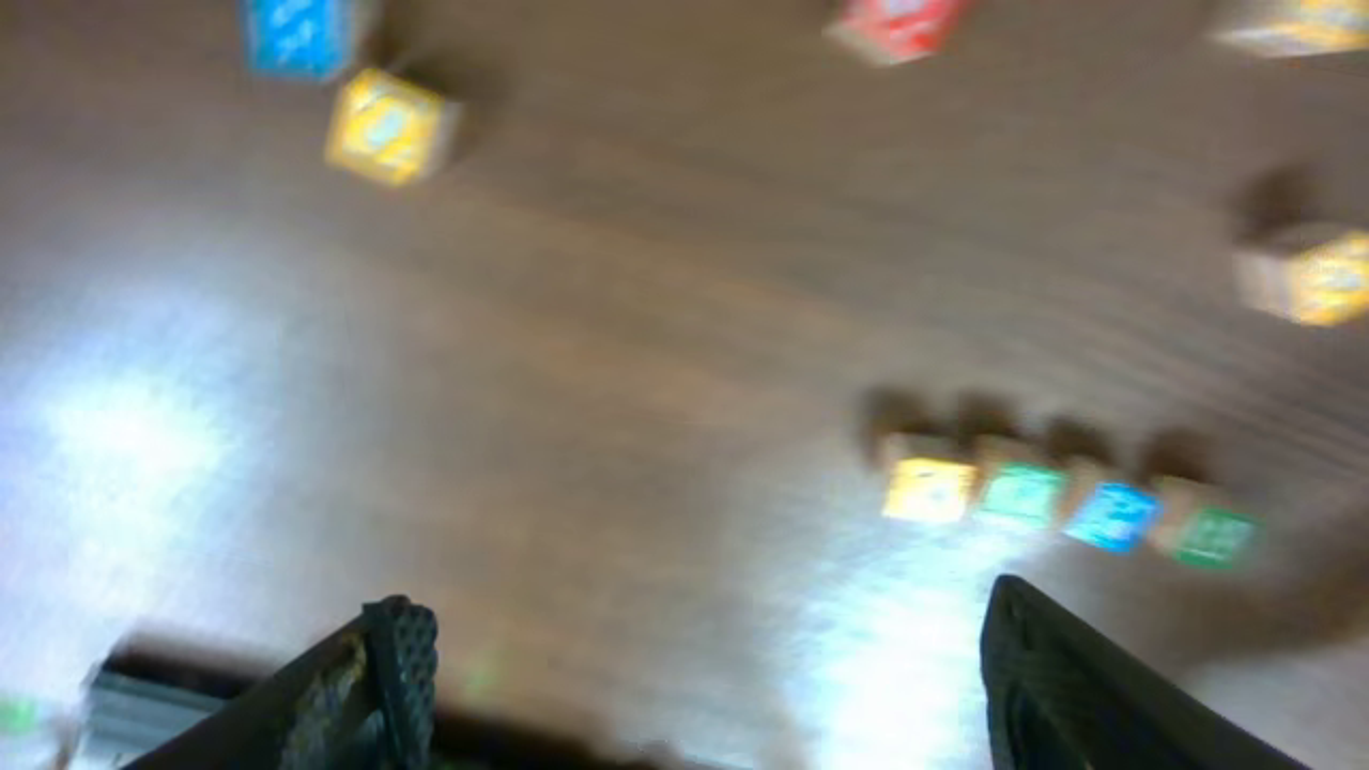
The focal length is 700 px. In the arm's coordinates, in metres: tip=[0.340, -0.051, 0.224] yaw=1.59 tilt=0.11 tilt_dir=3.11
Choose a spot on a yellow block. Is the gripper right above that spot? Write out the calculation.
Yellow block: pixel (929, 484)
Where the gripper would land: (682, 285)
Offset right in the image: about 0.114 m
Offset up in the image: about -0.085 m
Image right, in the arm's axes = (cos(yaw), sin(yaw)) = (cos(1.59), sin(1.59)) = (-0.019, 1.000)
Image up, in the arm's axes = (-sin(yaw), cos(yaw)) = (-1.000, -0.019)
Move = offset right * image right + offset up * image up = 0.114 * (-0.019, 1.000) + (-0.085) * (-1.000, -0.019) = (0.083, 0.116) m
Target = tip + move = (0.340, -0.051) + (0.083, 0.116) = (0.423, 0.065) m
Length of the move = sqrt(0.083^2 + 0.116^2) = 0.143 m
Lined up (within 0.02 m)? 0.143 >= 0.02, so no
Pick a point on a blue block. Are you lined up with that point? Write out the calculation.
Blue block: pixel (1115, 516)
Where the gripper would land: (682, 285)
Offset right in the image: about 0.207 m
Offset up in the image: about -0.103 m
Image right, in the arm's axes = (cos(yaw), sin(yaw)) = (cos(1.59), sin(1.59)) = (-0.019, 1.000)
Image up, in the arm's axes = (-sin(yaw), cos(yaw)) = (-1.000, -0.019)
Move = offset right * image right + offset up * image up = 0.207 * (-0.019, 1.000) + (-0.103) * (-1.000, -0.019) = (0.099, 0.209) m
Target = tip + move = (0.340, -0.051) + (0.099, 0.209) = (0.439, 0.158) m
Length of the move = sqrt(0.099^2 + 0.209^2) = 0.231 m
Lined up (within 0.02 m)? 0.231 >= 0.02, so no
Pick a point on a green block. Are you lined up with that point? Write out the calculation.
Green block: pixel (1023, 490)
Where the gripper would land: (682, 285)
Offset right in the image: about 0.158 m
Offset up in the image: about -0.088 m
Image right, in the arm's axes = (cos(yaw), sin(yaw)) = (cos(1.59), sin(1.59)) = (-0.019, 1.000)
Image up, in the arm's axes = (-sin(yaw), cos(yaw)) = (-1.000, -0.019)
Move = offset right * image right + offset up * image up = 0.158 * (-0.019, 1.000) + (-0.088) * (-1.000, -0.019) = (0.085, 0.160) m
Target = tip + move = (0.340, -0.051) + (0.085, 0.160) = (0.425, 0.109) m
Length of the move = sqrt(0.085^2 + 0.160^2) = 0.181 m
Lined up (within 0.02 m)? 0.181 >= 0.02, so no
